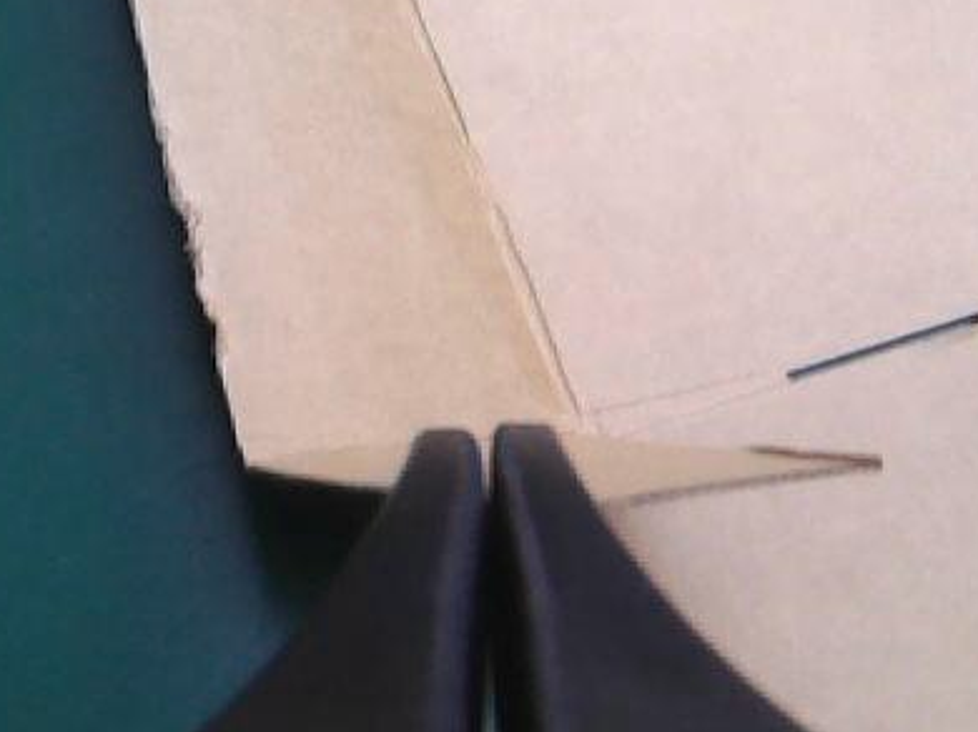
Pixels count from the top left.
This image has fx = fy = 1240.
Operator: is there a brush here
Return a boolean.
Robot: False
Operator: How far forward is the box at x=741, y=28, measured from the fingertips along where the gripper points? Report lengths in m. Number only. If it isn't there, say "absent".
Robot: 0.269
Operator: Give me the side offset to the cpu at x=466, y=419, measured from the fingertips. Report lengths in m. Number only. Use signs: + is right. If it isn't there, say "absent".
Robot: absent
